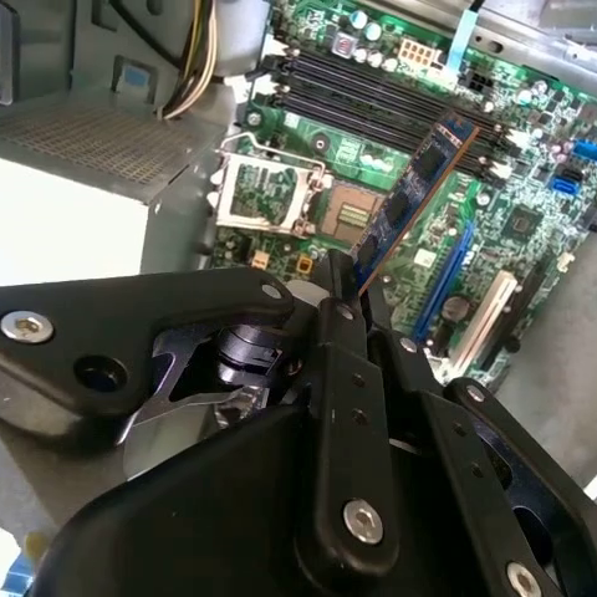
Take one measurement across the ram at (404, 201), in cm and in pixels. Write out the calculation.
Physical size ~ 5.2 cm
Endpoints: (357, 270), (464, 117)
Apparent size = sqrt((464 - 357)**2 + (270 - 117)**2) = 187 px
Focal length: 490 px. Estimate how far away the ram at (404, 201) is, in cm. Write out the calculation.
Distance from the camera = focal length * physical size / apparent size = 490 * 5.2 / 187 = 13.6 cm
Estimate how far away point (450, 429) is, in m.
0.090
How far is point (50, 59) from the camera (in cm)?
27.2
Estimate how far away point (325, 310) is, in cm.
12.5
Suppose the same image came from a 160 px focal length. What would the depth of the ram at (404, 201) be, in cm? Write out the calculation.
Distance from the camera = focal length * physical size / apparent size = 160 * 5.2 / 187 = 4.4 cm
